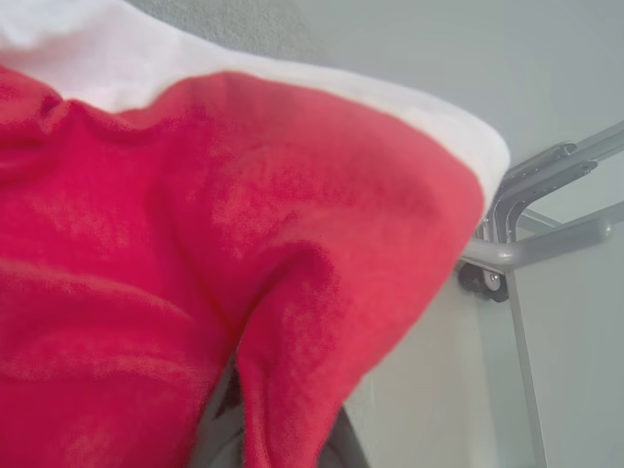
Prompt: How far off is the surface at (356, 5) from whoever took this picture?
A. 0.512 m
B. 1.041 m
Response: A. 0.512 m

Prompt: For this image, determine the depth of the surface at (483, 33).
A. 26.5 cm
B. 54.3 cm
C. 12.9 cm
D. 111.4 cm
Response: B. 54.3 cm

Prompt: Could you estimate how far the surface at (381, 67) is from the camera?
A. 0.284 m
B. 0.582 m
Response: B. 0.582 m

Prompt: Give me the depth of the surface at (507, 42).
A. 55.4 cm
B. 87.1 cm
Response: A. 55.4 cm

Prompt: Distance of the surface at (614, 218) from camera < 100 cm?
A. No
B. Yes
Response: B. Yes

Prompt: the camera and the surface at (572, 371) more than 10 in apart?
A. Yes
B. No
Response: A. Yes

